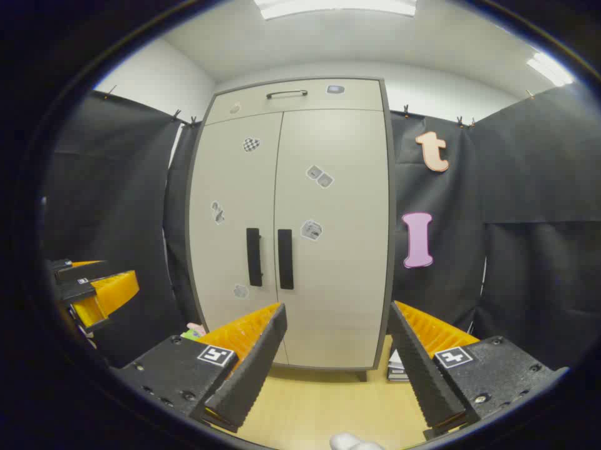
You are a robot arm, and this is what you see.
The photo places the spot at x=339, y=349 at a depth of 444 mm.
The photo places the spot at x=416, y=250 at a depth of 876 mm.
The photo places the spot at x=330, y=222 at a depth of 427 mm.
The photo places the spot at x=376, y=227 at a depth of 406 mm.
